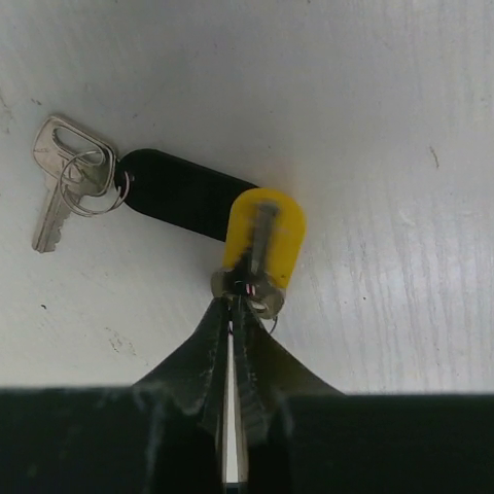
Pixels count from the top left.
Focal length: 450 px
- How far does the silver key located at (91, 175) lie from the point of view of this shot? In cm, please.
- 13.1 centimetres.
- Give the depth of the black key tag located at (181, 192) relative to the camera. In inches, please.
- 5.1 inches.
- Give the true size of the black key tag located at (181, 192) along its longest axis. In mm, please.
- 34 millimetres.
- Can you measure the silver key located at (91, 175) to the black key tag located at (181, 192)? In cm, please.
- 2.8 centimetres.
